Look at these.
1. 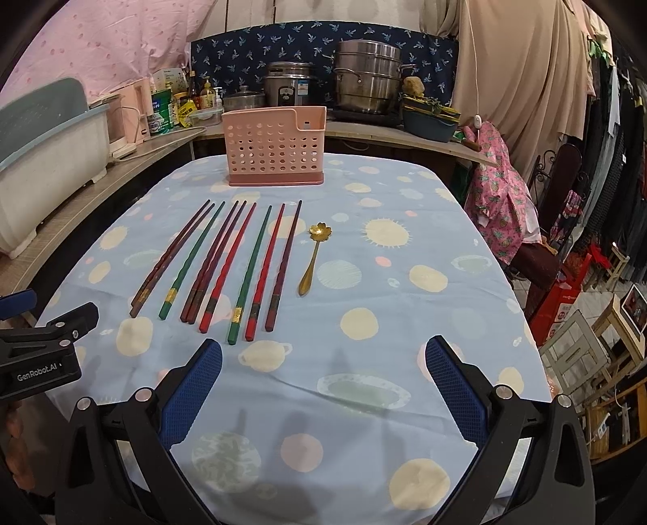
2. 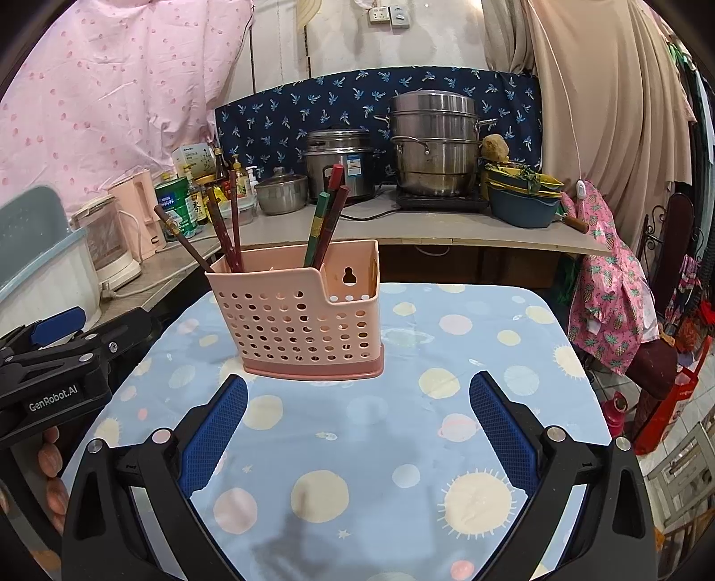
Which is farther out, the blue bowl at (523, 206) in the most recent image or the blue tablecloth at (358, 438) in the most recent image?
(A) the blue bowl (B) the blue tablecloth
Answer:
(A)
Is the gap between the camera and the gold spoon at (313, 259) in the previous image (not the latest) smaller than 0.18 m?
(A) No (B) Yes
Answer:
(A)
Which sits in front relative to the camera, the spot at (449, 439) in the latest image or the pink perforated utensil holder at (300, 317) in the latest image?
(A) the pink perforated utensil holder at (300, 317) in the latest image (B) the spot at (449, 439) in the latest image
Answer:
(B)
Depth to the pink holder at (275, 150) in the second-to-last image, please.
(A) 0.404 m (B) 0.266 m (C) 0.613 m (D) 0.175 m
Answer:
(A)
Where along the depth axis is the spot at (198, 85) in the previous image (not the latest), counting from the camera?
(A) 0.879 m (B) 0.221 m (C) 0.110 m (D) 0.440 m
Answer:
(A)
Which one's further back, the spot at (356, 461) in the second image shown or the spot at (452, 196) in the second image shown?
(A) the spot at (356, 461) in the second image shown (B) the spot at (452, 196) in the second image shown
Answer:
(B)
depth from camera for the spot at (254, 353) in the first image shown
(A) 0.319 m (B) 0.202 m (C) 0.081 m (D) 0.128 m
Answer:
(B)
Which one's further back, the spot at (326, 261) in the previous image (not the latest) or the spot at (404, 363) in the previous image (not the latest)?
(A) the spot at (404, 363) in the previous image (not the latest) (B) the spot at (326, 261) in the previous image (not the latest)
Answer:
(B)
